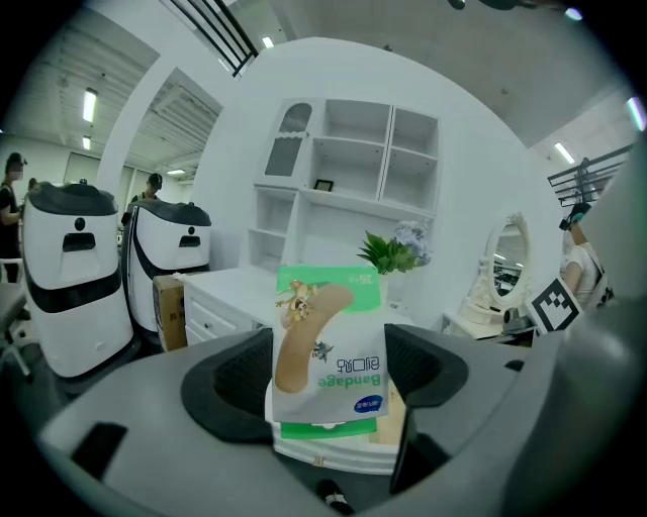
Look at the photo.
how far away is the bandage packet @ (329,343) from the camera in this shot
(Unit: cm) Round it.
roughly 8 cm
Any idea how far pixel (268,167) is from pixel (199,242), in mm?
roughly 704 mm
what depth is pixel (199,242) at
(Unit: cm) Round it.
roughly 90 cm
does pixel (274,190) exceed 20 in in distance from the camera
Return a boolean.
true
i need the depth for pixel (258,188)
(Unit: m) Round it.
roughly 0.81 m
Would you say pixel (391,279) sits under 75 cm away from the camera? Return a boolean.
false
